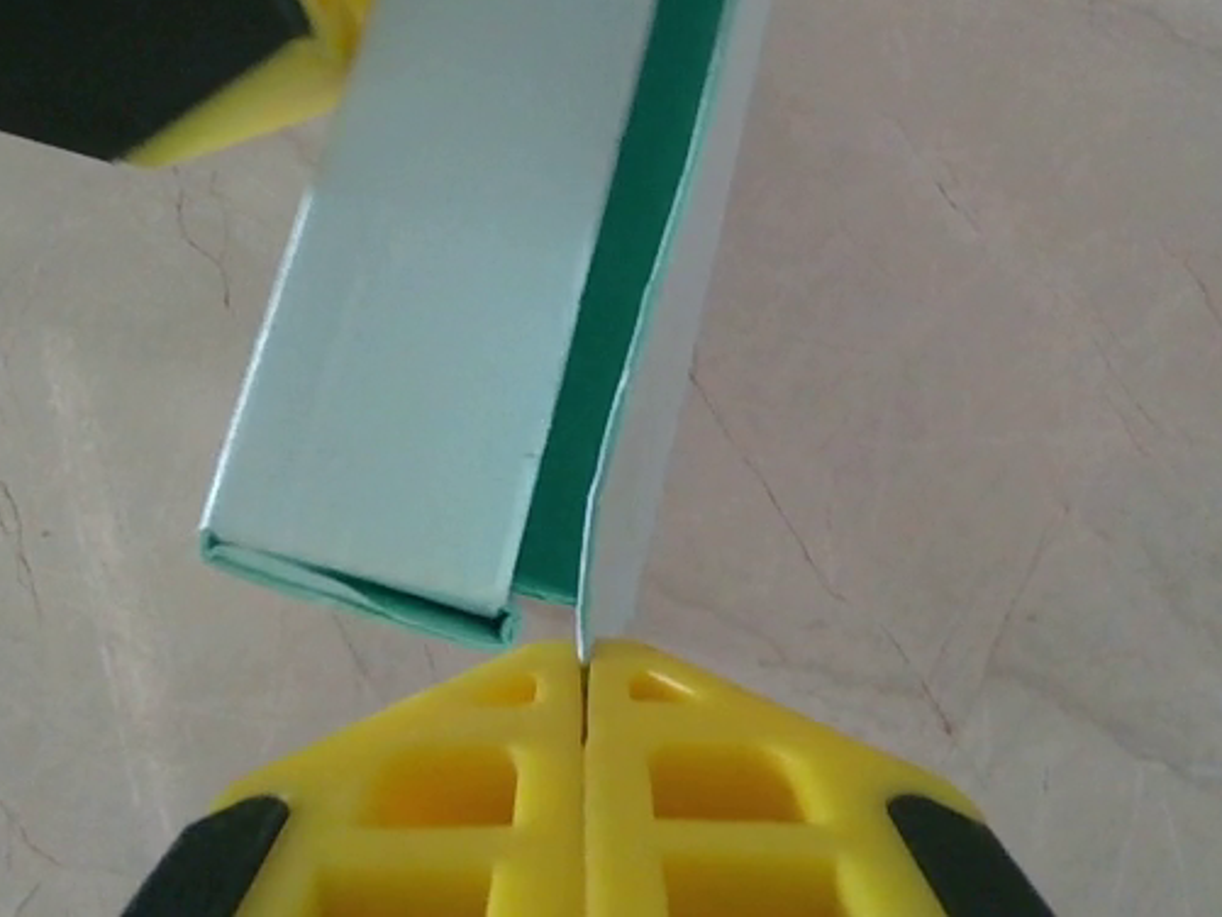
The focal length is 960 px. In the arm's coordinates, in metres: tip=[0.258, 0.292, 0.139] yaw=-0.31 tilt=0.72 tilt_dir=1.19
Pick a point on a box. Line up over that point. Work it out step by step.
Box: pixel (459, 235)
Going straight down, the gripper lands at: (552, 638)
Gap right in the image ≈ -0.015 m
Gap up in the image ≈ 0.055 m
Image right, in the arm's axes = (cos(yaw), sin(yaw)) = (cos(-0.31), sin(-0.31)) = (0.952, -0.305)
Image up, in the arm's axes = (-sin(yaw), cos(yaw)) = (0.305, 0.952)
Move = gap right × image right + gap up × image up = -0.015 × (0.952, -0.305) + 0.055 × (0.305, 0.952) = (0.002, 0.057) m
New position = tip + move = (0.258, 0.292) + (0.002, 0.057) = (0.260, 0.349) m
Length of the move = √(0.002² + 0.057²) = 0.057 m
Lined up before moving (within 0.02 m)? 0.057 ≥ 0.02, so no
